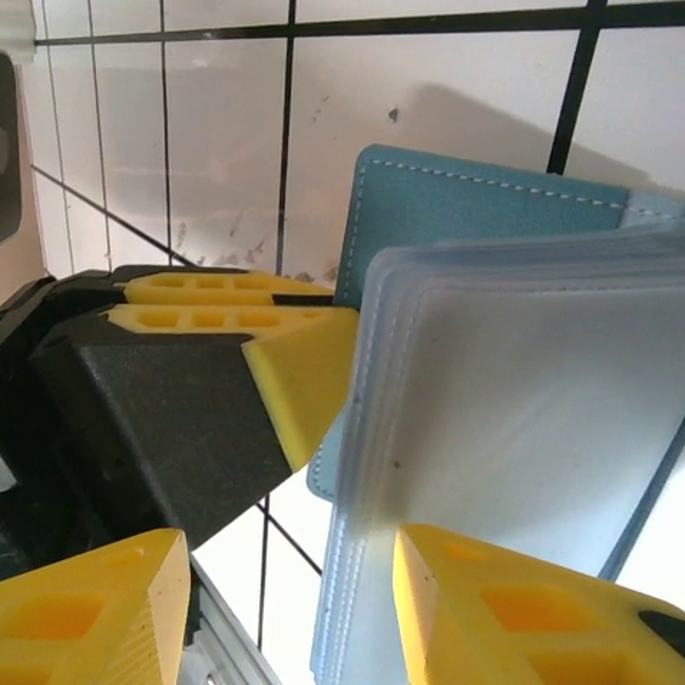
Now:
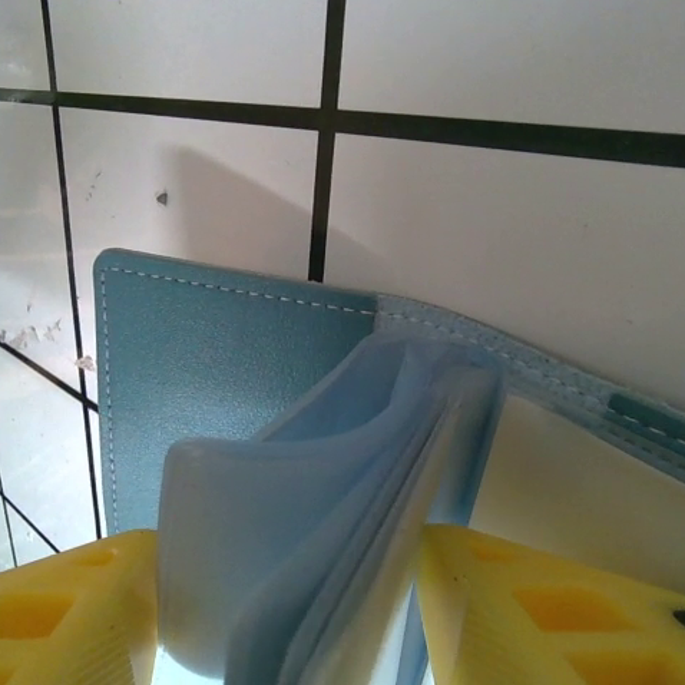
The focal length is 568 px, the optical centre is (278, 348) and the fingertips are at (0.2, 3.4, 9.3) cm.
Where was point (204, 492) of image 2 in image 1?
[458, 339]
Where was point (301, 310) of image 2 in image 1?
[548, 202]
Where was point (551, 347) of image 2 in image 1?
out of view
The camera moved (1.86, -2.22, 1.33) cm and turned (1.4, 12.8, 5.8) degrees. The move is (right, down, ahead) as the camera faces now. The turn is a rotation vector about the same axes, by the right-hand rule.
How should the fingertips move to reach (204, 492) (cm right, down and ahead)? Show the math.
Same point in image 1: (458, 339)
Lens distortion: small
Without the rotation = (458, 339) rotated by (-1.4, -12.8, -5.8) degrees = (325, 342)
Disparity in y = 342 - 492 = -150 px
Pixels from centre = 342 - 348 = -6 px
Depth = (focal length × move down - pixels from centre × move ahead) / disparity = (568 × (-2.22) - (-6) × 1.33) / (-150) = (-1260.96 - (-7.98)) / (-150) = -1252.98 / (-150) = 8.4 cm
Right of the camera = (x - centre x) × depth / focal length = (204 - 278) × 8.4 / 568 = -1.1 cm
Down from the camera = (y - centre y) × depth / focal length = (492 - 348) × 8.4 / 568 = 2.1 cm
From the fingertips = (right, down, depth) - fingertips = (-1.1, 2.1, 8.4) - (0.2, 3.4, 9.3) = (-1.3, -1.3, -0.9) cm
Between the fingers? maybe
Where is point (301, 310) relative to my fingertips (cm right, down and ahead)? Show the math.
Same point in image 1: (548, 202)
Lens distortion: small
Without the rotation = (548, 202) rotated by (-1.4, -12.8, -5.8) degrees = (391, 208)
Disparity in y = 208 - 310 = -102 px
Pixels from centre = 208 - 348 = -140 px
Depth = (focal length × move down - pixels from centre × move ahead) / disparity = (568 × (-2.22) - (-140) × 1.33) / (-102) = (-1260.96 - (-186.2)) / (-102) = -1074.76 / (-102) = 10.5 cm
Right of the camera = (x - centre x) × depth / focal length = (301 - 278) × 10.5 / 568 = 0.4 cm
Down from the camera = (y - centre y) × depth / focal length = (310 - 348) × 10.5 / 568 = -0.7 cm
From the fingertips = (right, down, depth) - fingertips = (0.4, -0.7, 10.5) - (0.2, 3.4, 9.3) = (0.2, -4.1, 1.2) cm
Between the fingers? no
